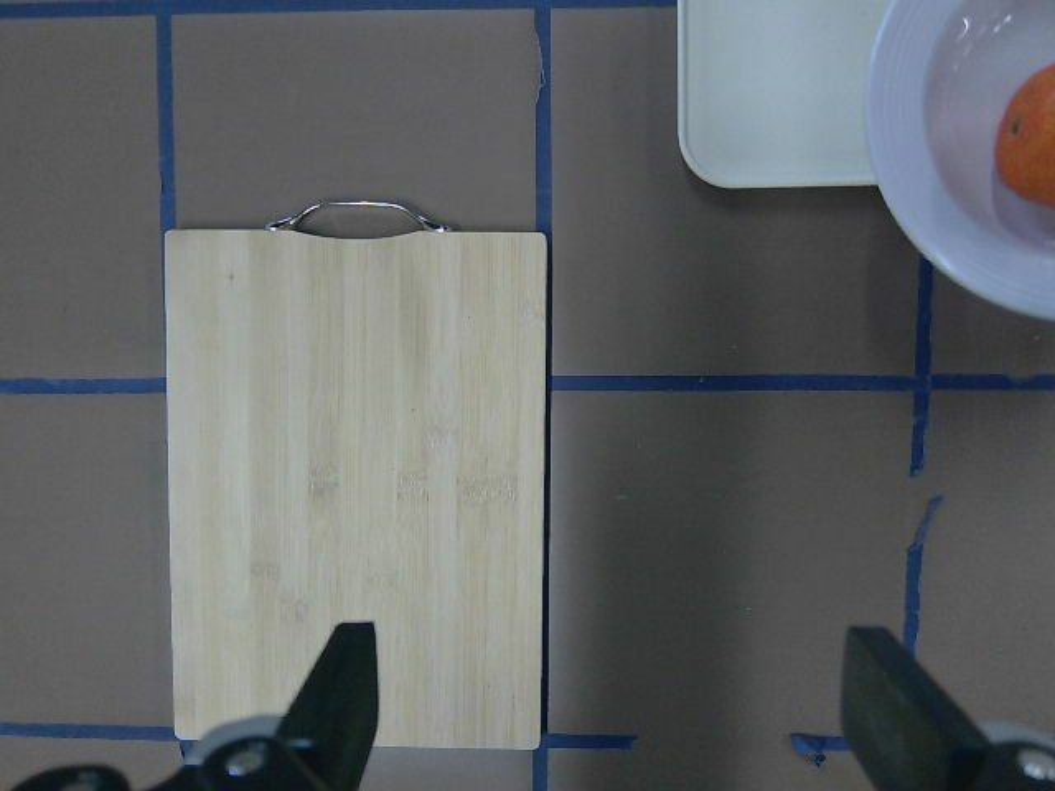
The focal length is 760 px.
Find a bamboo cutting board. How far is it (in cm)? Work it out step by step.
Pixel: (356, 478)
Opposite edges: (169, 488), (543, 491)
Apparent size = √((543 - 169)² + (491 - 488)²) = 374 px
True size ≈ 24.3 cm
Distance from the camera = focal length · true size / apparent size = 760 · 24.3 / 374 = 49.4 cm
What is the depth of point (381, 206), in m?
0.49
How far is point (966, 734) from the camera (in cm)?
11.2
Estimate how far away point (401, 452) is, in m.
0.49
